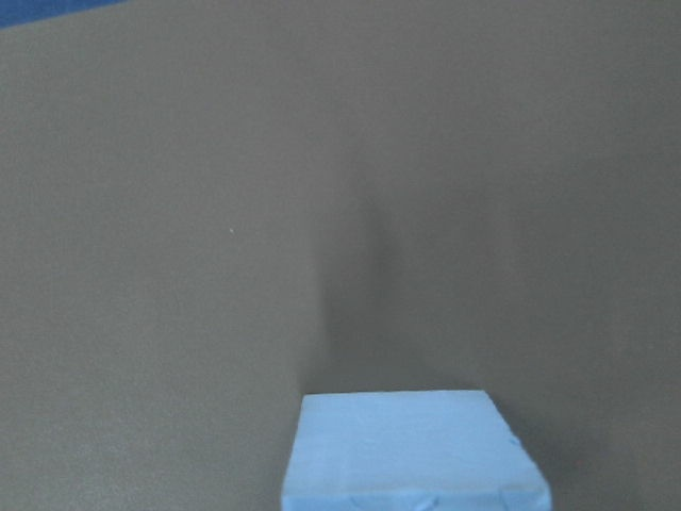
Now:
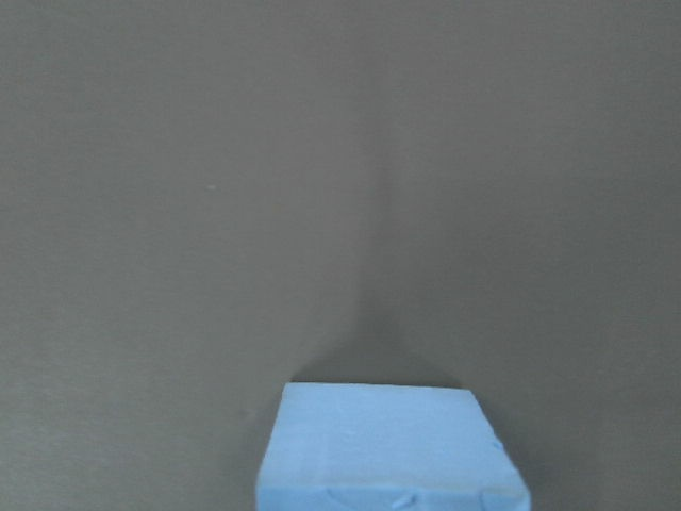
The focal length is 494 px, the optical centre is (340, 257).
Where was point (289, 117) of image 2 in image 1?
[301, 148]
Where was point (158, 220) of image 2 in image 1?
[193, 266]
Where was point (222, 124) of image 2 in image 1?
[239, 166]
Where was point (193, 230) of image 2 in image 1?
[227, 270]
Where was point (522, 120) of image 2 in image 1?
[525, 111]
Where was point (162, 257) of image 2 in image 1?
[202, 300]
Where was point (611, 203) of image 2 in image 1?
[628, 175]
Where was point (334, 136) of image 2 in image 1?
[346, 159]
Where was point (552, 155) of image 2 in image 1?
[561, 139]
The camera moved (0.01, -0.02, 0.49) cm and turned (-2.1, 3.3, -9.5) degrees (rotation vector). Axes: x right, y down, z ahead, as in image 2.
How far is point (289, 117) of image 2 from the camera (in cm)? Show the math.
Match in image 1: (301, 148)
Lens distortion: small
Corrected for the turn = (301, 148) rotated by (2.1, -3.3, 9.5) degrees = (292, 121)
Parallax in y = 121 - 117 = 4 px, too small to triangulate
Depth ≈ 15.5 cm
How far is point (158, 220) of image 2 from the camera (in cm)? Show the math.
Match in image 1: (193, 266)
Lens distortion: small
Corrected for the turn = (193, 266) rotated by (2.1, -3.3, 9.5) degrees = (163, 221)
Parallax in x = 163 - 158 = 5 px, too small to triangulate
Depth ≈ 16.1 cm
